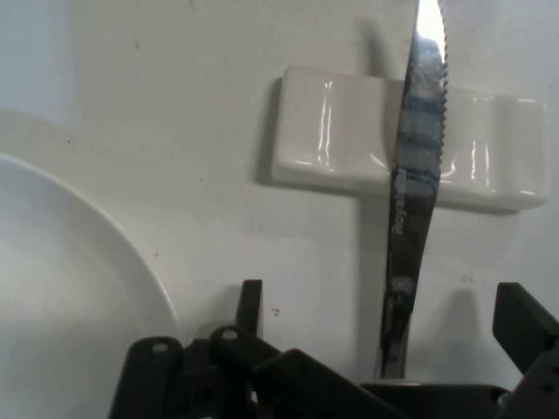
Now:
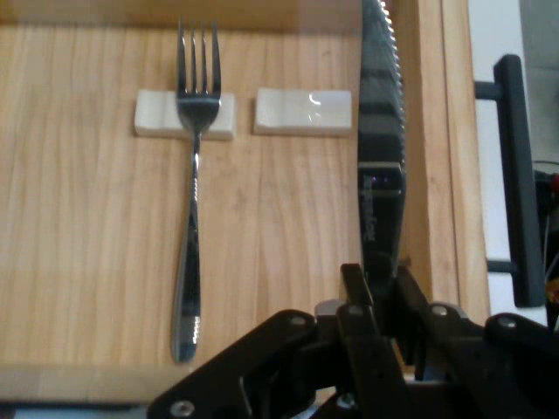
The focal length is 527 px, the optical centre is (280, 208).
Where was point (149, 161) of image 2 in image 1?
out of view
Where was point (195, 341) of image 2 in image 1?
out of view
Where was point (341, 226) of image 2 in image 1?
out of view
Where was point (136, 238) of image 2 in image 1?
out of view
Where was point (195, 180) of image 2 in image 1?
out of view
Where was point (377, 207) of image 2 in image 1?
moved
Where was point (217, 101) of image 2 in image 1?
out of view
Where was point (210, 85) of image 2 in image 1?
out of view
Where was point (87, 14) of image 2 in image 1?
out of view
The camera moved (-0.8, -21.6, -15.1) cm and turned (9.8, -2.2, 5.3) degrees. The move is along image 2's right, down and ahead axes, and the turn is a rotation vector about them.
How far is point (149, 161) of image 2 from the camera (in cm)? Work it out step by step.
In image 1: out of view, so can't triangulate
Estimated depth: about 40.8 cm
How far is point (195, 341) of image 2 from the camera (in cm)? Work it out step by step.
In image 1: out of view, so can't triangulate
Estimated depth: about 37.1 cm
